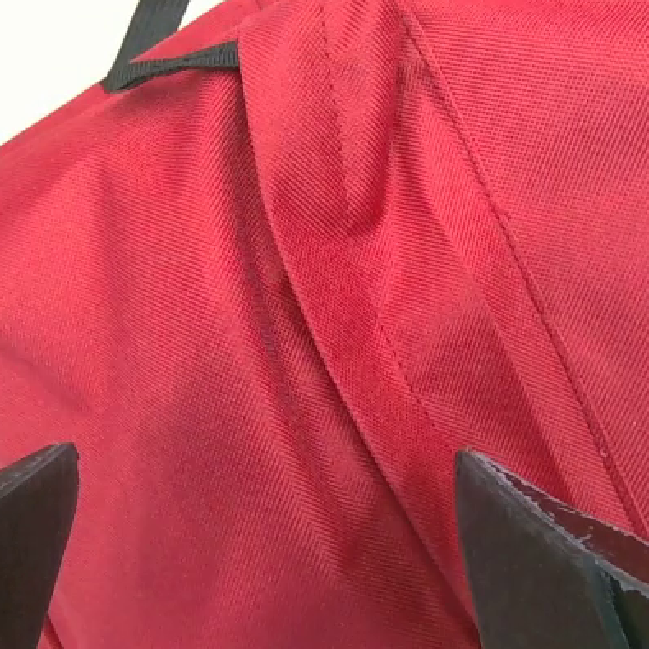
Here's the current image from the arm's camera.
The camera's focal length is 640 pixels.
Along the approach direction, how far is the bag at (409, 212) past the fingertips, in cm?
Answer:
7.3 cm or so.
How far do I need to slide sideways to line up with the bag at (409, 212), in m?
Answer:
0.041 m to the right or so.
